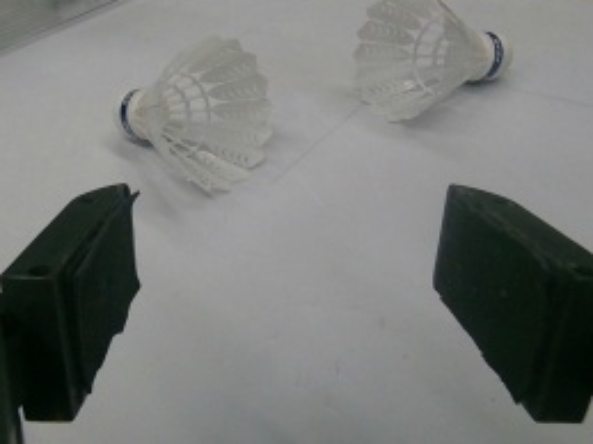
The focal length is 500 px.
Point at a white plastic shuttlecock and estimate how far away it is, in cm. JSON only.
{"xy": [424, 53], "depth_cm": 24.3}
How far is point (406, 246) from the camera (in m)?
0.19
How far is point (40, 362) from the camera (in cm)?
7.0
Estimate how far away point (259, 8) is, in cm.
38.9
